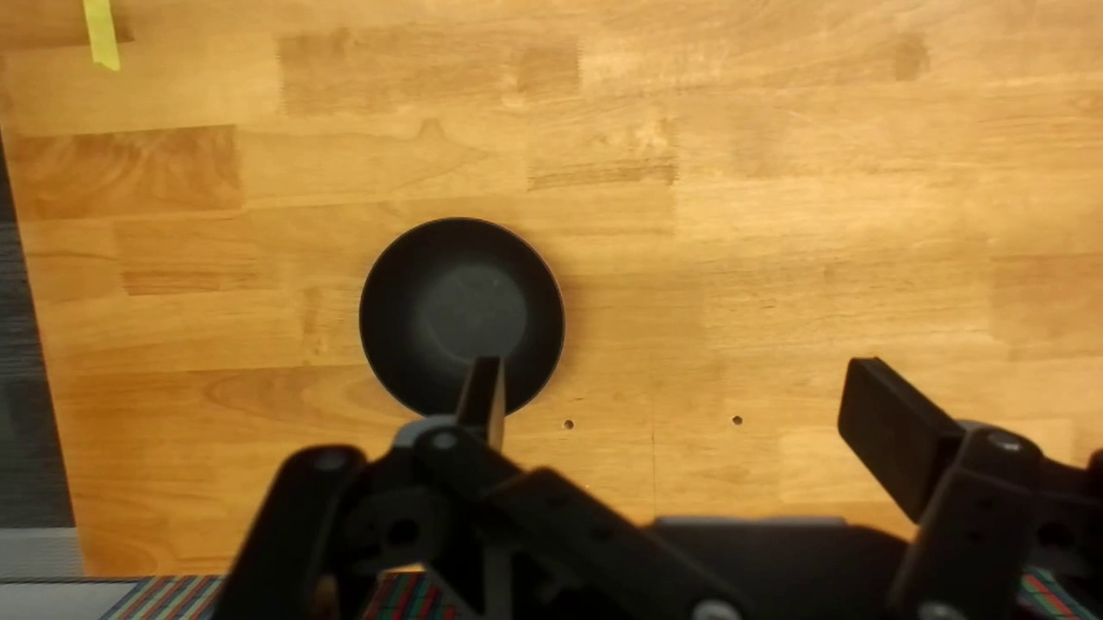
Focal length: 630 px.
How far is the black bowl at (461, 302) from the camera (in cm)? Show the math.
Real size ≈ 18.1 cm
Edges: (359, 318), (563, 313)
Size in the image = sqrt((563 - 359)^2 + (318 - 313)^2) = 204 px
Distance = focal length * real size / size in the image = 630 * 18.1 / 204 = 55.9 cm
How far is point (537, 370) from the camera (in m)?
0.578
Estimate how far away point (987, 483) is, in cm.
9.6
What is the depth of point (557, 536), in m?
0.084
